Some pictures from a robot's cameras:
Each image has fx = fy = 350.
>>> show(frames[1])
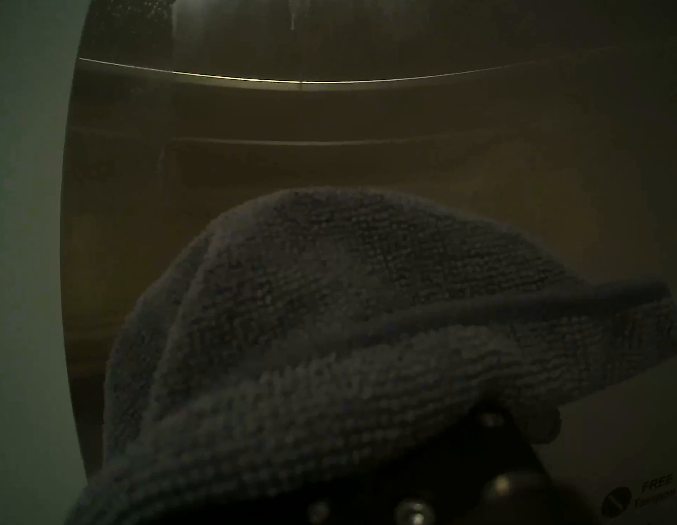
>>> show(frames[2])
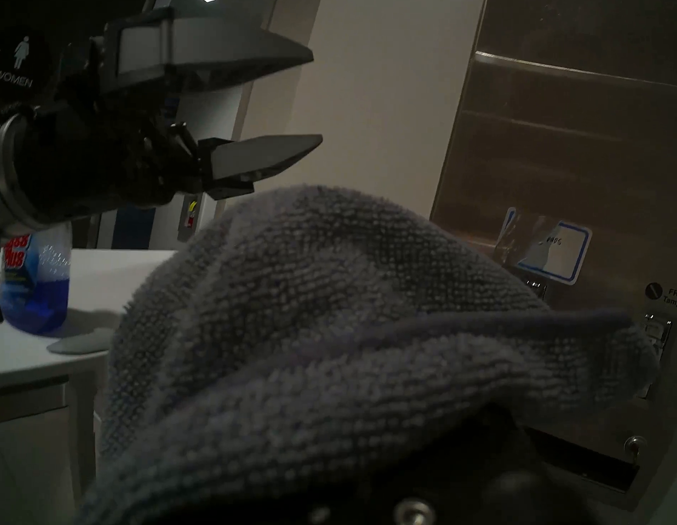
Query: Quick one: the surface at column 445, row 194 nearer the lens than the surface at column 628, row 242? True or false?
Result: false
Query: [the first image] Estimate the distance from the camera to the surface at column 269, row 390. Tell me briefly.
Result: Roughly 5.9 centimetres from the viewpoint.
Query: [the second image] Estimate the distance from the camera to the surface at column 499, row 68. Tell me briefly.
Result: Close to 34.7 centimetres.
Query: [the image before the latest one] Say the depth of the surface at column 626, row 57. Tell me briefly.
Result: Maybe 12.0 centimetres.
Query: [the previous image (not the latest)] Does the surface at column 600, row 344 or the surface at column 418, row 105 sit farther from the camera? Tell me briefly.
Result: It would be the surface at column 418, row 105.
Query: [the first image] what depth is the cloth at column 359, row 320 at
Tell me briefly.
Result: The depth is 7.0 centimetres.
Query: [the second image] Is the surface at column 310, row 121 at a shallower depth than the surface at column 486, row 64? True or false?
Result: false
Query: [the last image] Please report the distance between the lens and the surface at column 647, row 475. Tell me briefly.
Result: The depth is 26.7 centimetres.
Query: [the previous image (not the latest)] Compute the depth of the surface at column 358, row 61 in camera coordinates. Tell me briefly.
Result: Estimated at 12.7 centimetres.
